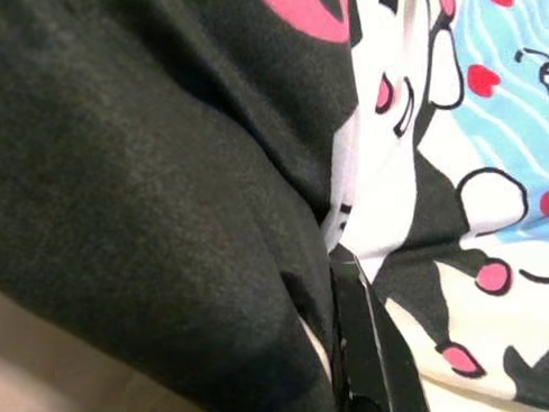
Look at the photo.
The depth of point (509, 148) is 125mm.
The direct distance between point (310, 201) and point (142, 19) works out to 44mm.
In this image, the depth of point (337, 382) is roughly 74mm.
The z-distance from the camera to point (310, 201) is 90mm.
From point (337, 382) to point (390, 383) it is 8mm.
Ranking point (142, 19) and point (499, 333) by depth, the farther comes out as point (499, 333).
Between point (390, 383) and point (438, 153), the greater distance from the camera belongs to point (438, 153).
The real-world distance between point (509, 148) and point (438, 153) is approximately 21mm.
